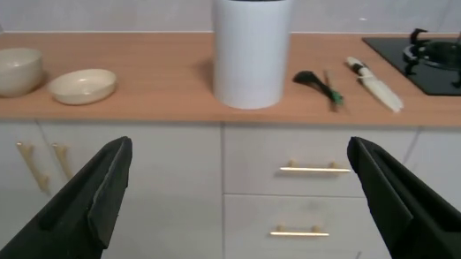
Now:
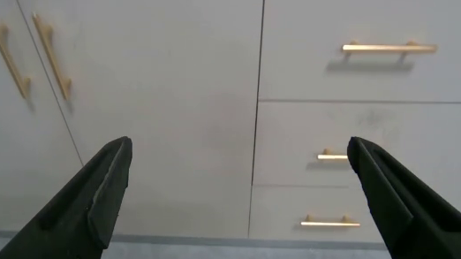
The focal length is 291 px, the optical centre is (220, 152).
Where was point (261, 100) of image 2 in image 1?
[226, 193]
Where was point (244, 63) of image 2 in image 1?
[209, 173]
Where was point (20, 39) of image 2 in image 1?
[41, 153]
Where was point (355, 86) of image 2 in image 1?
[295, 187]
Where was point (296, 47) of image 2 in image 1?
[247, 164]
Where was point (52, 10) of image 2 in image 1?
[66, 138]
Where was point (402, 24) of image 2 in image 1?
[324, 152]
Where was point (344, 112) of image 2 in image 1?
[290, 203]
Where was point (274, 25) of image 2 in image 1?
[230, 152]
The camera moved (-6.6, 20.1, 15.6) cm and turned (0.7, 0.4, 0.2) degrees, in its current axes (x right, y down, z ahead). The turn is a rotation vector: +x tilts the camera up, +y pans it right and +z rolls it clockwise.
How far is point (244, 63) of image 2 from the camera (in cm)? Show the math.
Same point in image 1: (209, 173)
Lens distortion: small
With the camera's turn undone = (209, 173) rotated by (-0.7, -0.4, -0.2) degrees = (207, 177)
Disparity in y = 177 - 63 = 114 px
Pixels from centre = 177 - 152 = 25 px
Depth = (focal length * move down - pixels from centre * move ahead) / disparity = (291 * 20.1 - 25 * 15.6) / 114 = (5849.1 - 390) / 114 = 5459.1 / 114 = 47.9 cm
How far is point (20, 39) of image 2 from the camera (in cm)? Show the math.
Same point in image 1: (41, 153)
Lens distortion: small
With the camera's turn undone = (41, 153) rotated by (-0.7, -0.4, -0.2) degrees = (38, 157)
Disparity in y = 157 - 39 = 118 px
Pixels from centre = 157 - 152 = 5 px
Depth = (focal length * move down - pixels from centre * move ahead) / disparity = (291 * 20.1 - 5 * 15.6) / 118 = (5849.1 - 78) / 118 = 5771.1 / 118 = 48.9 cm
